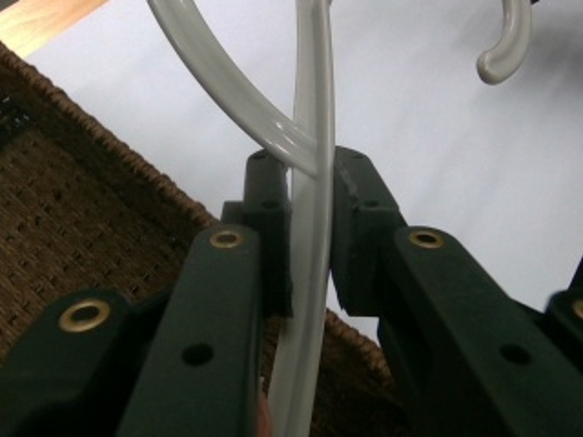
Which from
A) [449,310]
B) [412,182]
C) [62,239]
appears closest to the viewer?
[449,310]

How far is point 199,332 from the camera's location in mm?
57

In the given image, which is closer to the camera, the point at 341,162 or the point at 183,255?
the point at 341,162

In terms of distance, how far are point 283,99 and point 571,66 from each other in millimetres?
298

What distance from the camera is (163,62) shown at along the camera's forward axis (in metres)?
0.370

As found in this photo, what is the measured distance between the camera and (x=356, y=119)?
1.174 feet

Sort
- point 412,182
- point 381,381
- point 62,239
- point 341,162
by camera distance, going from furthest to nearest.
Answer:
1. point 412,182
2. point 62,239
3. point 381,381
4. point 341,162

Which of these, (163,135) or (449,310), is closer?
(449,310)

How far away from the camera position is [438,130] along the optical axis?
359 mm

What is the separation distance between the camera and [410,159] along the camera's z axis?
1.127 feet

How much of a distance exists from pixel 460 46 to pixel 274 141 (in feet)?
1.278

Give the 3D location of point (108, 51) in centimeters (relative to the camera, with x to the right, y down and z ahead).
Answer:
(-17.5, -16.0, 37.0)

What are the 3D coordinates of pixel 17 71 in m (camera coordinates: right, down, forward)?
(-0.148, -0.079, 0.207)

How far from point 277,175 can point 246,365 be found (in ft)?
0.194

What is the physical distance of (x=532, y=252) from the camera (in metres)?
0.314

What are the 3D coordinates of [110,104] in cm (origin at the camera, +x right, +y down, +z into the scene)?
(-16.1, -10.1, 34.3)

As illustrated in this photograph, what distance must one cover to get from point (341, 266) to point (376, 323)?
200 mm

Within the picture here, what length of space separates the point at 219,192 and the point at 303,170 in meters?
0.222

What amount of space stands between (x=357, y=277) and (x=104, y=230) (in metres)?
0.254

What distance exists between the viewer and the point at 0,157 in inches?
12.09

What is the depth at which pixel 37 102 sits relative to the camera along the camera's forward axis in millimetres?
236

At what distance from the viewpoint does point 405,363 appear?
76 millimetres
